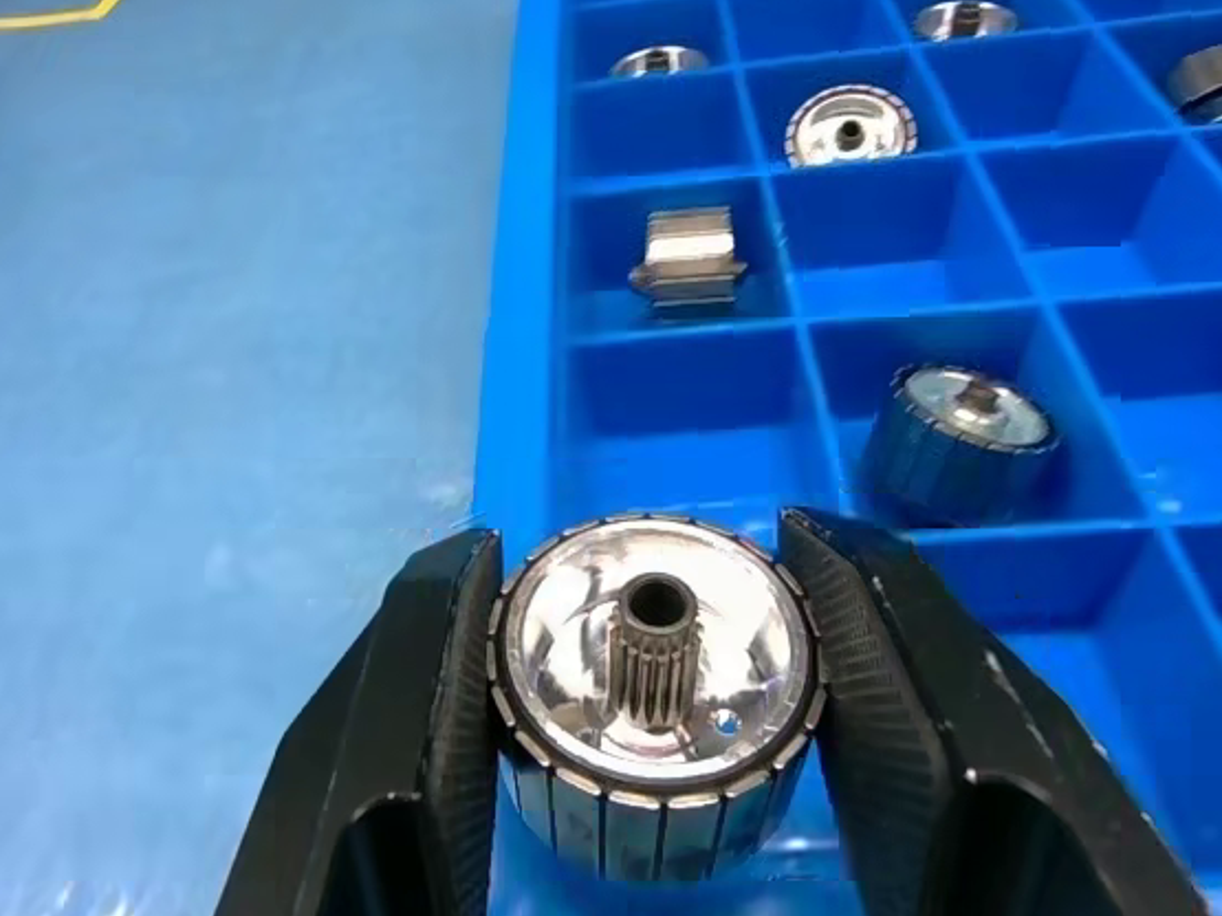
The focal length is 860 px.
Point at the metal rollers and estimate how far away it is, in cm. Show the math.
Position in the image: (657, 690)
Opposite edges: (657, 516), (657, 879)
Apparent size = 879 - 516 = 363 px
Actual size ~ 3.8 cm
Depth = focal length * actual size / apparent size = 860 * 3.8 / 363 = 9.0 cm
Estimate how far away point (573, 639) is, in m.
0.09
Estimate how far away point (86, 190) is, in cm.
38.0
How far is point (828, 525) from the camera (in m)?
0.10
